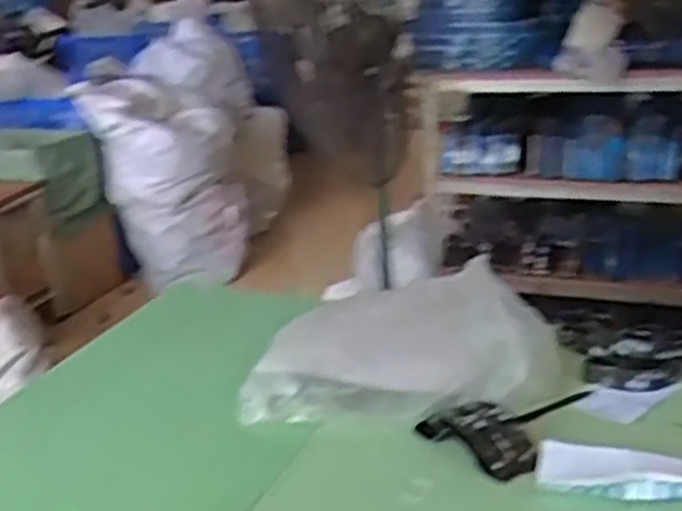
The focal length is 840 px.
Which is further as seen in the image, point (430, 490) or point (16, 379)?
point (16, 379)

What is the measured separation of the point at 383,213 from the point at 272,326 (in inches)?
43.19

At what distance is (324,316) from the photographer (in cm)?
134.4

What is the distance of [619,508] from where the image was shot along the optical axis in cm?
99.2

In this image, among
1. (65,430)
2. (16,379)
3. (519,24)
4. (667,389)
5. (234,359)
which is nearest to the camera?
(667,389)

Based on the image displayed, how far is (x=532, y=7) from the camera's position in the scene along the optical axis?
2.170 meters

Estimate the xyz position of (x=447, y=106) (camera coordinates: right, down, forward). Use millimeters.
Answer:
(323, -452, 2548)

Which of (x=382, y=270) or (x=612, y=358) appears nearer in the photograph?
(x=612, y=358)

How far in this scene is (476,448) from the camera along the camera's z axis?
107.8 centimetres

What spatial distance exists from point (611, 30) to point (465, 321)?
1.131m

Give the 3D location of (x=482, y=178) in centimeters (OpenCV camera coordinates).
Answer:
(38.8, -21.2, 230.5)

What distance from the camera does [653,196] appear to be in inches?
85.66

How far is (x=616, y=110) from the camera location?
232.6 cm

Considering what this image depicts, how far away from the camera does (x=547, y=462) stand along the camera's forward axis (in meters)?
1.053

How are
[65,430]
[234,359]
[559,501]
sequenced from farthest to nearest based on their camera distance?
[234,359] → [65,430] → [559,501]

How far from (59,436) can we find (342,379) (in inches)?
19.63

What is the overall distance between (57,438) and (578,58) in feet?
4.772

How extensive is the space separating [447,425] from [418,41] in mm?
1328

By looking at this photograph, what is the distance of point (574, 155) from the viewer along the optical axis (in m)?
2.208

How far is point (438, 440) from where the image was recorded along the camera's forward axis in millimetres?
1131

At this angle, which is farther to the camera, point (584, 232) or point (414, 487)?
point (584, 232)

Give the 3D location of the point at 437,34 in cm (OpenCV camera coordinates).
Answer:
(25.0, -57.3, 218.1)

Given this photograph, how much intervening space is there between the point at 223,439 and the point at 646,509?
0.793m
